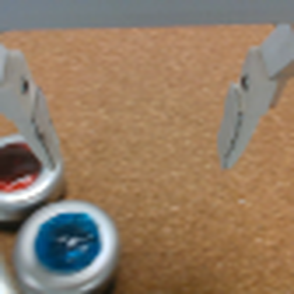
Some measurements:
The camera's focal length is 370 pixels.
With the gripper opened to 2.3 inches, will the blue button seen at (68,243) fit between the fingers?
(A) No
(B) Yes
-> (B) Yes
